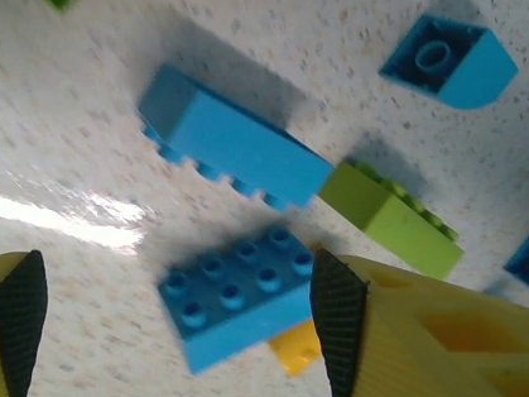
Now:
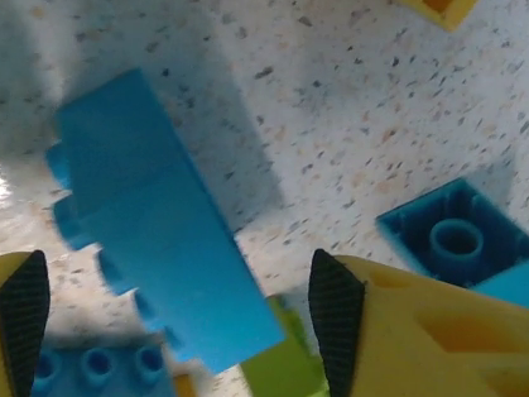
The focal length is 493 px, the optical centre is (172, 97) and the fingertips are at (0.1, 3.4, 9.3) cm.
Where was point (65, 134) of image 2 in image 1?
[145, 116]
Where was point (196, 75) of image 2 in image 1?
[197, 50]
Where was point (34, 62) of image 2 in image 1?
[111, 90]
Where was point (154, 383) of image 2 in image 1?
[289, 247]
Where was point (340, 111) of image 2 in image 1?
[299, 22]
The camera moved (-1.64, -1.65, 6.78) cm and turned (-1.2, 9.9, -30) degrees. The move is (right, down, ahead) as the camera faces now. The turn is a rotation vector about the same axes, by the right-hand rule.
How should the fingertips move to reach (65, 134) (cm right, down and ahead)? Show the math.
Match in image 1: (145, 116)
Lens distortion: small
Without the rotation = (145, 116) rotated by (1.2, -9.9, 30) degrees = (58, 68)
Parallax in y = 68 - 134 = -66 px
Pixels from centre = 68 - 97 = -29 px
Depth = (focal length · move down - pixels from centre · move ahead) / parallax = (493 · (-1.65) - (-29) · 6.78) / (-66) = (-813.45 - (-196.62)) / (-66) = -616.83 / (-66) = 9.3 cm
Right of the camera = (x - centre x) · depth / focal length = (65 - 172) · 9.3 / 493 = -2.0 cm
Down from the camera = (y - centre y) · depth / focal length = (134 - 97) · 9.3 / 493 = 0.7 cm
From the fingertips = (right, down, depth) - fingertips = (-2.0, 0.7, 9.3) - (0.1, 3.4, 9.3) = (-2.1, -2.7, 0.0) cm
Would the fingertips close on that exact spot? no
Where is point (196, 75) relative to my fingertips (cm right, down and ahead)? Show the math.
Match in image 1: (197, 50)
Lens distortion: small
Without the rotation = (197, 50) rotated by (1.2, -9.9, 30) degrees = (138, 37)
Parallax in x = 138 - 196 = -58 px
Pixels from centre = 138 - 172 = -34 px
Depth = (focal length · move right - pixels from centre · move ahead) / parallax = (493 · (-1.64) - (-34) · 6.78) / (-58) = (-808.52 - (-230.52)) / (-58) = -578 / (-58) = 10.0 cm
Right of the camera = (x - centre x) · depth / focal length = (196 - 172) · 10.0 / 493 = 0.5 cm
Down from the camera = (y - centre y) · depth / focal length = (75 - 97) · 10.0 / 493 = -0.4 cm
From the fingertips = (right, down, depth) - fingertips = (0.5, -0.4, 10.0) - (0.1, 3.4, 9.3) = (0.4, -3.8, 0.7) cm
Would the fingertips close on that exact spot? no
